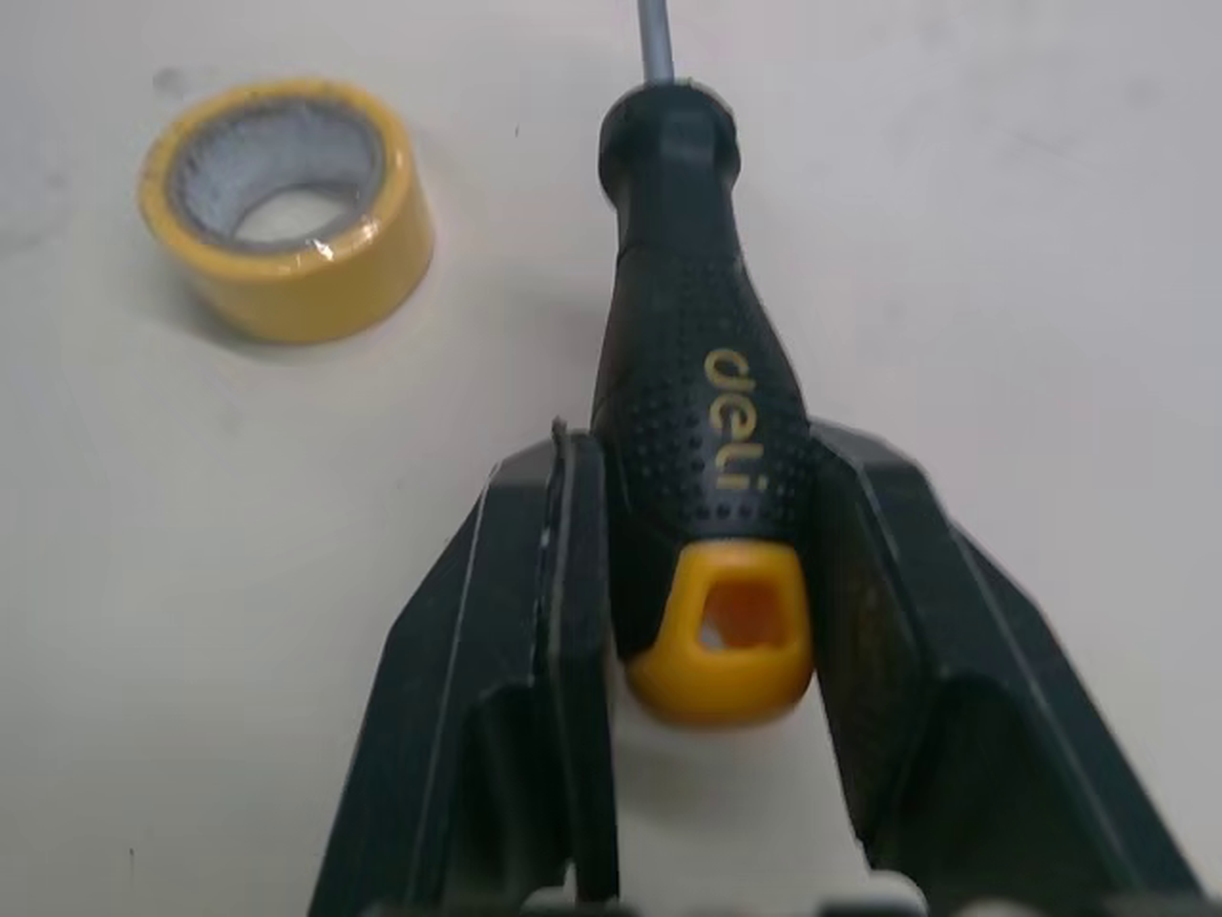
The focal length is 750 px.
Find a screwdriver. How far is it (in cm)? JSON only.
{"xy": [697, 425], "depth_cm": 7.8}
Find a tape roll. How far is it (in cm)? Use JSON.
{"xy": [252, 144], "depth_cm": 14.0}
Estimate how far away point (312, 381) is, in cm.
13.5
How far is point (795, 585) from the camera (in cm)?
7.4
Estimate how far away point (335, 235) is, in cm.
12.5
